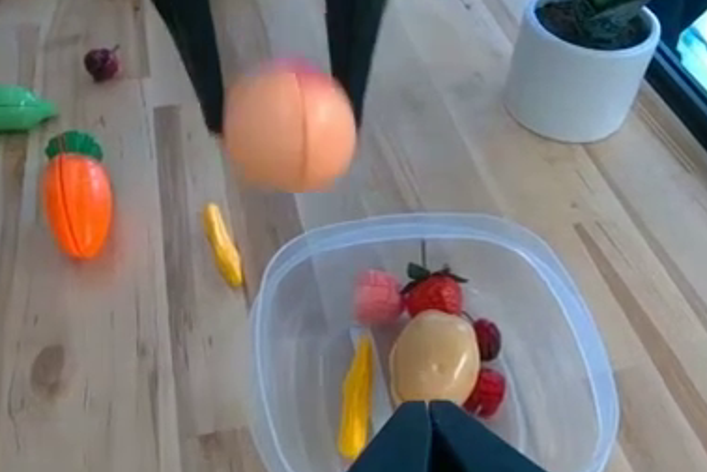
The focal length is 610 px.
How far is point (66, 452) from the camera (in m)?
0.303
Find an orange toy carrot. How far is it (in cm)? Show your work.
Pixel: (75, 186)
Opposite edges: (43, 200), (111, 189)
Size in pixels = √((111 - 43)² + (200 - 189)²) = 69 px
Physical size ≈ 3.9 cm
Depth = focal length × physical size / size in pixels = 610 × 3.9 / 69 = 34.5 cm
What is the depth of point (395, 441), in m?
0.086
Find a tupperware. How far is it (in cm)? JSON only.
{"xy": [558, 416], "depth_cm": 33.8}
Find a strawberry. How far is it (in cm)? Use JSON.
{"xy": [490, 398], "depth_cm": 32.0}
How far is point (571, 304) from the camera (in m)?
0.386
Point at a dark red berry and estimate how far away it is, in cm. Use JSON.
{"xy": [100, 60], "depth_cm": 47.2}
